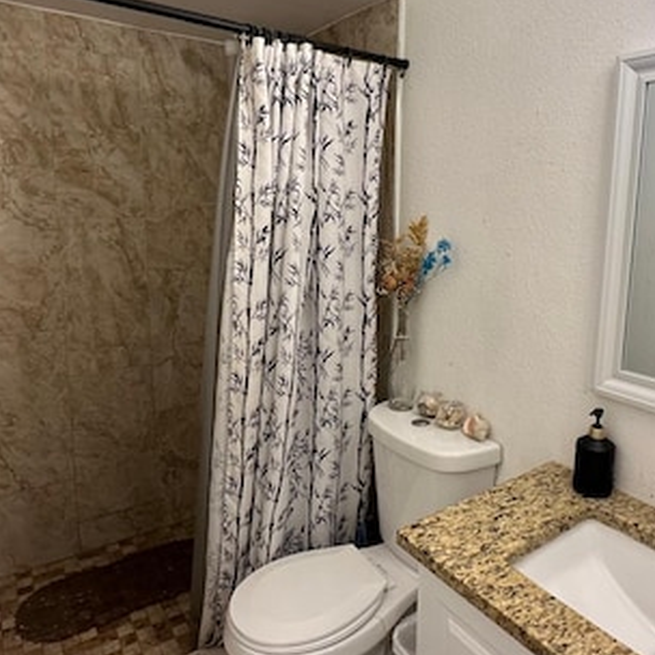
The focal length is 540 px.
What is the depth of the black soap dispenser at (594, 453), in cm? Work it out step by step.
Edge pixels: (597, 407), (591, 499)
True size ~ 20.4 cm
Apparent size = sqrt((597 - 591)**2 + (499 - 407)**2) = 92 px
Depth = focal length * true size / apparent size = 540 * 20.4 / 92 = 119.7 cm
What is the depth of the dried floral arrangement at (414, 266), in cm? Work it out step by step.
Edge pixels: (380, 295), (443, 237)
True size ~ 26.5 cm
Apparent size = sqrt((443 - 380)**2 + (295 - 237)**2) = 86 px
Depth = focal length * true size / apparent size = 540 * 26.5 / 86 = 166.4 cm
